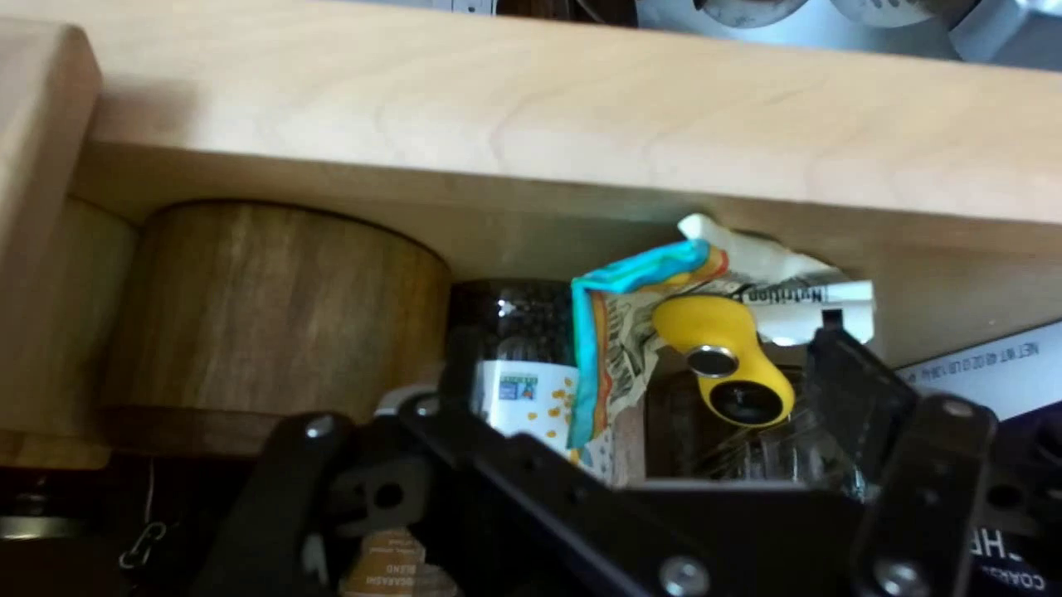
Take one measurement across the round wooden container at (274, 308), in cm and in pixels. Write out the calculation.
Physical size ≈ 6.0 cm
Edges: (259, 444), (294, 207)
Size in the image = √((294 - 259)² + (444 - 207)²) = 240 px
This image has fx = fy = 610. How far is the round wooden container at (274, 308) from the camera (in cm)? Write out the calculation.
Distance from the camera = focal length · physical size / size in the image = 610 · 6.0 / 240 = 15.2 cm
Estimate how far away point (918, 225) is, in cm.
14.1
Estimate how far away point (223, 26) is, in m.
0.134
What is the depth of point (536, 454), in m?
0.093
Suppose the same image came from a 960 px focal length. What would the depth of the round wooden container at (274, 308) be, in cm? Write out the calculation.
Distance from the camera = focal length · physical size / size in the image = 960 · 6.0 / 240 = 24.0 cm
